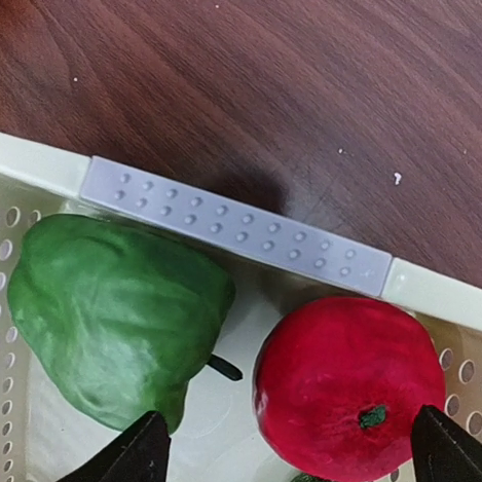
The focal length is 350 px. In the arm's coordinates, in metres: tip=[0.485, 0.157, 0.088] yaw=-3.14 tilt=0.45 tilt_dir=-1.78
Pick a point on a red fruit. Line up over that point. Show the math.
Red fruit: pixel (347, 369)
Where the gripper would land: (286, 417)
Gap right in the picture ≈ 0.019 m
Gap up in the picture ≈ 0.016 m
Picture right, in the arm's axes = (cos(yaw), sin(yaw)) = (cos(-3.14), sin(-3.14)) = (-1.000, -0.002)
Picture up, in the arm's axes = (-sin(yaw), cos(yaw)) = (0.002, -1.000)
Move = gap right × picture right + gap up × picture up = 0.019 × (-1.000, -0.002) + 0.016 × (0.002, -1.000) = (-0.019, -0.016) m
New position = tip + move = (0.485, 0.157) + (-0.019, -0.016) = (0.466, 0.141) m
Distance to move = √((-0.019)² + (-0.016)²) = 0.025 m
Lined up before moving (within 0.02 m)? 0.025 ≥ 0.02, so no
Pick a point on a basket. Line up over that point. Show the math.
Basket: pixel (16, 436)
Where the gripper would land: (286, 417)
Gap right in the picture ≈ -0.153 m
Gap up in the picture ≈ -0.053 m
Picture right, in the arm's axes = (cos(yaw), sin(yaw)) = (cos(-3.14), sin(-3.14)) = (-1.000, -0.002)
Picture up, in the arm's axes = (-sin(yaw), cos(yaw)) = (0.002, -1.000)
Move = gap right × picture right + gap up × picture up = -0.153 × (-1.000, -0.002) + (-0.053) × (0.002, -1.000) = (0.153, 0.053) m
New position = tip + move = (0.485, 0.157) + (0.153, 0.053) = (0.638, 0.210) m
Distance to move = √(0.153² + 0.053²) = 0.162 m
Lined up before moving (within 0.02 m)? 0.162 ≥ 0.02, so no
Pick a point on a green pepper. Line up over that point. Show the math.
Green pepper: pixel (119, 308)
Where the gripper would land: (286, 417)
Gap right in the picture ≈ -0.048 m
Gap up in the picture ≈ 0.037 m
Picture right, in the arm's axes = (cos(yaw), sin(yaw)) = (cos(-3.14), sin(-3.14)) = (-1.000, -0.002)
Picture up, in the arm's axes = (-sin(yaw), cos(yaw)) = (0.002, -1.000)
Move = gap right × picture right + gap up × picture up = -0.048 × (-1.000, -0.002) + 0.037 × (0.002, -1.000) = (0.048, -0.037) m
New position = tip + move = (0.485, 0.157) + (0.048, -0.037) = (0.533, 0.120) m
Distance to move = √(0.048² + (-0.037)²) = 0.061 m
Lined up before moving (within 0.02 m)? 0.061 ≥ 0.02, so no
